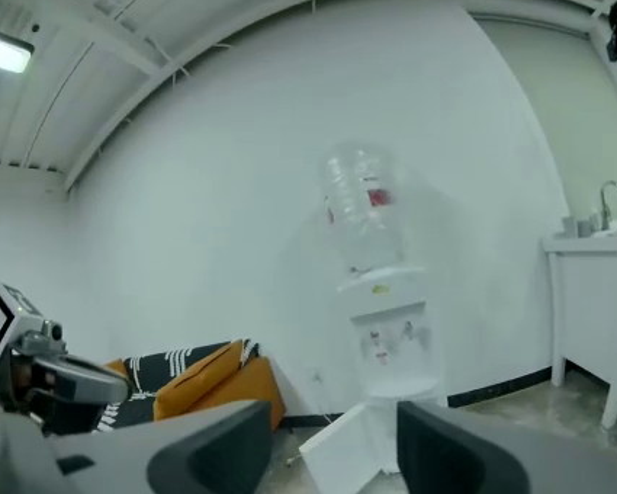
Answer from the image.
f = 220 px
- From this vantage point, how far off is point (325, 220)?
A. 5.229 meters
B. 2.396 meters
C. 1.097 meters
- C
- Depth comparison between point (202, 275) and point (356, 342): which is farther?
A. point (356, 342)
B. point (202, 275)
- B
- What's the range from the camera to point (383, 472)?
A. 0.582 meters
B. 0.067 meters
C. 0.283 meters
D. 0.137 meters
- A
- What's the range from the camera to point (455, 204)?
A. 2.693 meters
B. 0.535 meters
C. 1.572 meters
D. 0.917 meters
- D
